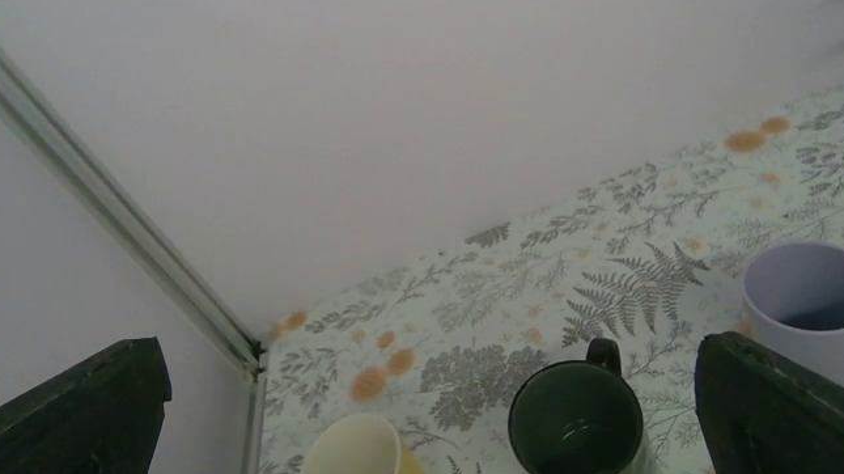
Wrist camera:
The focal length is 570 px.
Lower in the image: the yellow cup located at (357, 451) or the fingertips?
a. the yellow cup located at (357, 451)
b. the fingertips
a
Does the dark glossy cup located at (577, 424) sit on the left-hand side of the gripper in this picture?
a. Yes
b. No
b
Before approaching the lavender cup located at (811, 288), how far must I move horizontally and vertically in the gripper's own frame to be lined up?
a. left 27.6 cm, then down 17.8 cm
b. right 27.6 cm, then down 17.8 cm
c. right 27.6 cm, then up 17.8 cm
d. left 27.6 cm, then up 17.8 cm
b
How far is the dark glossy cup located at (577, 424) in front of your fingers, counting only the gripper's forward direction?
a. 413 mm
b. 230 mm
b
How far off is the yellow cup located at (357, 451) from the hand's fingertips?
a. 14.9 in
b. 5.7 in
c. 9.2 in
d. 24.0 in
a
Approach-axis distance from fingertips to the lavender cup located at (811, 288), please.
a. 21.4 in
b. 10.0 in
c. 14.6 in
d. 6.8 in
b
